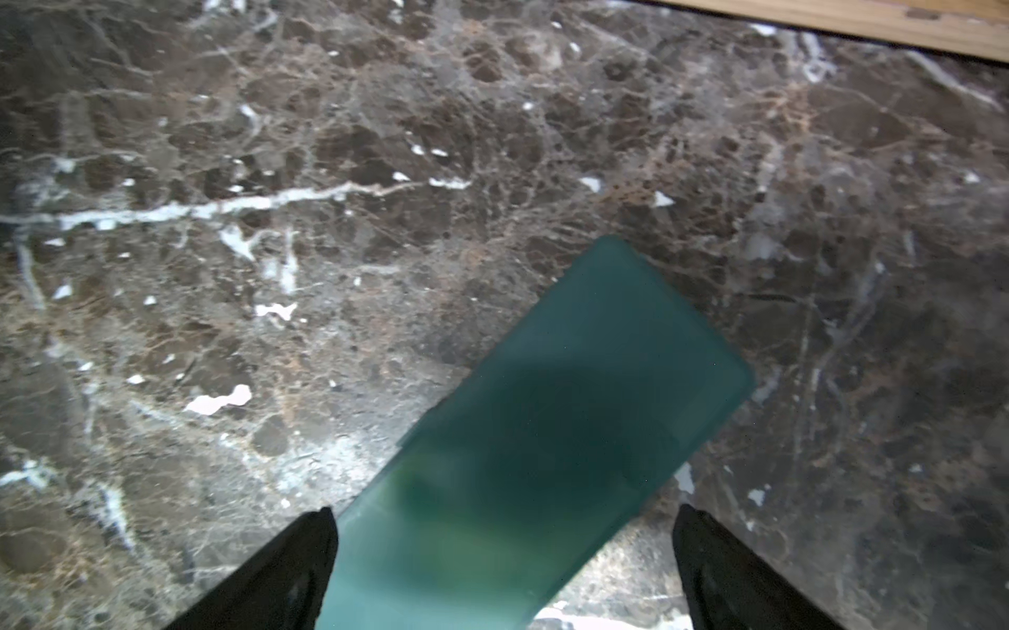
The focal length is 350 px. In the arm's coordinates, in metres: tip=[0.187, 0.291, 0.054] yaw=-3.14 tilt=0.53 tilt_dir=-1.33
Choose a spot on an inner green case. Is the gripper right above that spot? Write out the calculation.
Inner green case: pixel (520, 473)
Spot straight below the gripper: (517, 465)
Error right in the picture ≈ 0.001 m
Error up in the picture ≈ -0.003 m
Picture right, in the arm's axes = (cos(yaw), sin(yaw)) = (cos(-3.14), sin(-3.14)) = (-1.000, -0.002)
Picture up, in the arm's axes = (-sin(yaw), cos(yaw)) = (0.002, -1.000)
Move = error right * picture right + error up * picture up = 0.001 * (-1.000, -0.002) + (-0.003) * (0.002, -1.000) = (-0.001, 0.003) m
New position = tip + move = (0.187, 0.291) + (-0.001, 0.003) = (0.186, 0.294) m
Length of the move = sqrt((-0.001)^2 + 0.003^2) = 0.003 m
Lined up (within 0.02 m)? 0.003 < 0.02, so yes
